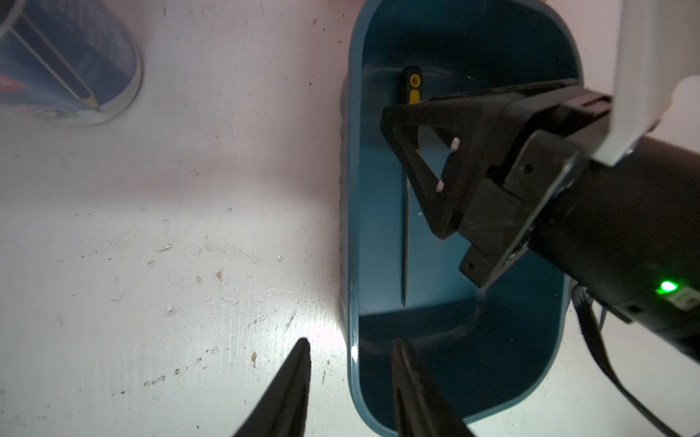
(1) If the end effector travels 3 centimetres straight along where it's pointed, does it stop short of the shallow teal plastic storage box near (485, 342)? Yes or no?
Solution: yes
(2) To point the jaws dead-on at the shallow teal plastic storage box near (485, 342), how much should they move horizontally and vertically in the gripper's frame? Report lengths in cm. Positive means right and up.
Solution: [11.0, -8.9]
